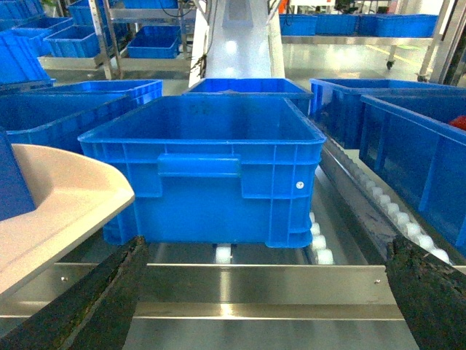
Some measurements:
What left-right shift would put the TCP in line with the blue crate at <219, 168>? Round it. Write numbers in words. left four centimetres
Compute the distance along the gripper's forward axis from the finger tips to the blue crate at <219, 168>. Round it. Write numbers in words. twenty-four centimetres
